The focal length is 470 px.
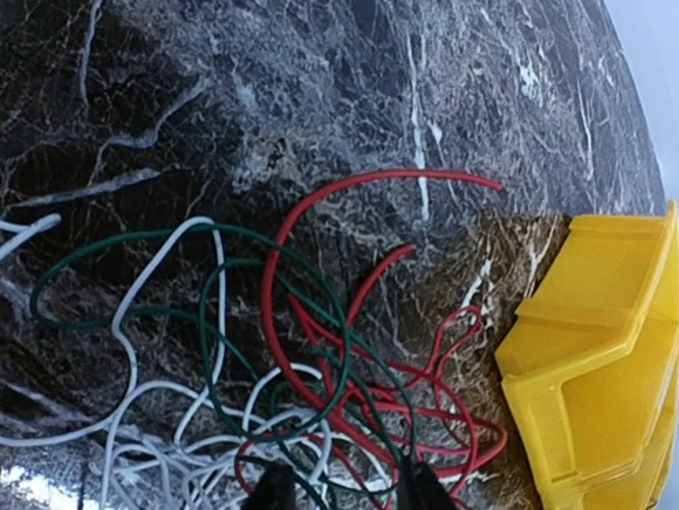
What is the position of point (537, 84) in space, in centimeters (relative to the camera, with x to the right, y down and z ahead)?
(13.2, -11.2, 28.0)

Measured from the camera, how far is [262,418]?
156 mm

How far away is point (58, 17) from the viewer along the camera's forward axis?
10.6 cm

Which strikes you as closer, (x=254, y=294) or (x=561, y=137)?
(x=254, y=294)

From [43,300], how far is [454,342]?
0.184 metres

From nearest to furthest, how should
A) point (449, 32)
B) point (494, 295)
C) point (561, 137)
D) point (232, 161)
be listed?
1. point (232, 161)
2. point (449, 32)
3. point (494, 295)
4. point (561, 137)

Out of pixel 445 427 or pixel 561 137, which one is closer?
pixel 445 427

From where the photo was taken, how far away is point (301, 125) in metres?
0.163

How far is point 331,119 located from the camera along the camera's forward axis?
17.2 cm

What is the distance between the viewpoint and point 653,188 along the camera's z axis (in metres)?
0.512

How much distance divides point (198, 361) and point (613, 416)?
28.1 cm

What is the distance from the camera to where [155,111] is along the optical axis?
12.9cm

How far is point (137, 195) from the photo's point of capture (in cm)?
12.8

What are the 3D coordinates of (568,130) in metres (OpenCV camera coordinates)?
(0.171, -0.091, 0.315)

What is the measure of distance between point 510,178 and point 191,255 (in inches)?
7.55

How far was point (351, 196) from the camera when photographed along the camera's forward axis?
0.180 meters

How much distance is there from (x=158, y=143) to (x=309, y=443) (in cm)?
11.8

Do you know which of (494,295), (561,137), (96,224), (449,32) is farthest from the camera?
(561,137)

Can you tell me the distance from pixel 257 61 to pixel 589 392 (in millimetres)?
311

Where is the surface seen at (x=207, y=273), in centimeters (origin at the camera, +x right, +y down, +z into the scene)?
(-4.1, 0.6, 14.3)

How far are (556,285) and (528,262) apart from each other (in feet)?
0.078

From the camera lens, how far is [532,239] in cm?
27.8

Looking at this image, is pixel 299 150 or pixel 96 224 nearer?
pixel 96 224
